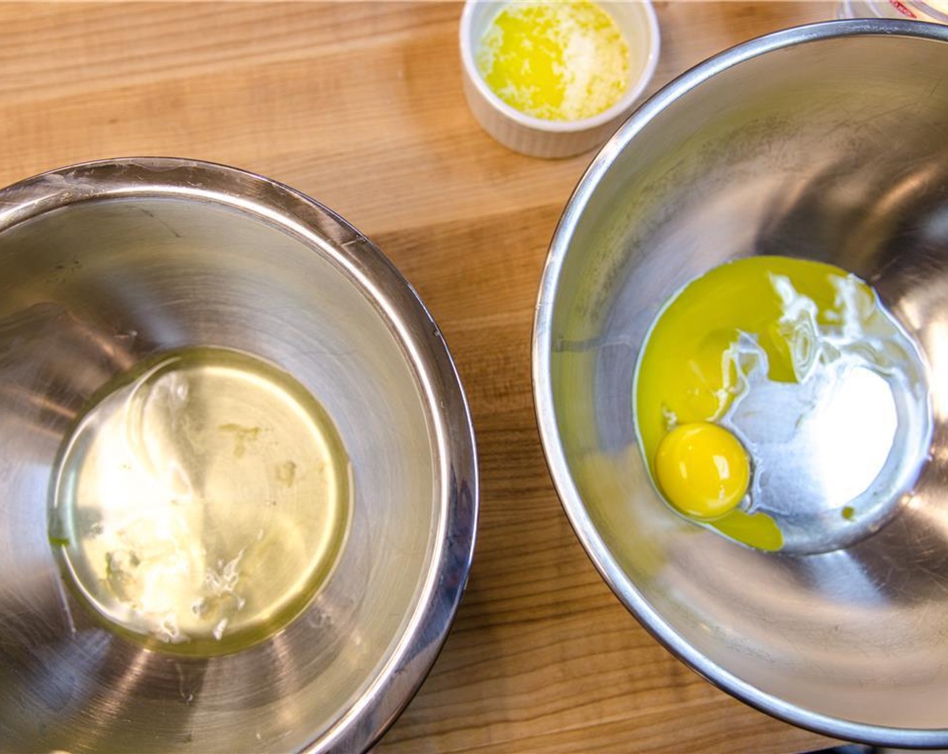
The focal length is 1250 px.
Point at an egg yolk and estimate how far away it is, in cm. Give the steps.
Pixel: (703, 470)
Opposite edges: (671, 431), (733, 507)
Apparent size = √((733 - 671)² + (507 - 431)²) = 98 px
Physical size ≈ 3.9 cm
Depth = focal length · physical size / apparent size = 1250 · 3.9 / 98 = 49.7 cm
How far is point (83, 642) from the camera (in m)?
0.493
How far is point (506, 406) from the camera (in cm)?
50.5
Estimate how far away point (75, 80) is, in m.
0.525
